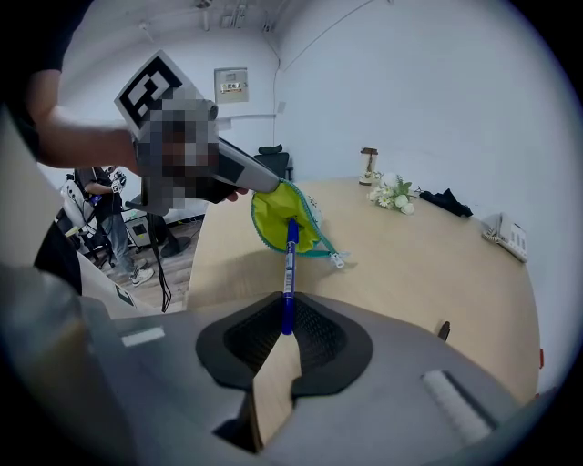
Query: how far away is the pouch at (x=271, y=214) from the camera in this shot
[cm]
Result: The depth is 17.5 centimetres.
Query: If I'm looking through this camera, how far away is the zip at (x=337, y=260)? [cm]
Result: The zip at (x=337, y=260) sits about 20.5 centimetres away.
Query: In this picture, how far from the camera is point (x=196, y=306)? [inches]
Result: 6.1 inches or so.
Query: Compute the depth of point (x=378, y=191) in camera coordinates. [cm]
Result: The depth is 41.6 centimetres.
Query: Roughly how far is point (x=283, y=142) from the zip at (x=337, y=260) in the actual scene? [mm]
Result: Straight line: 2317 millimetres.
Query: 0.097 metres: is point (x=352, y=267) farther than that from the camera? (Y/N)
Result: Y
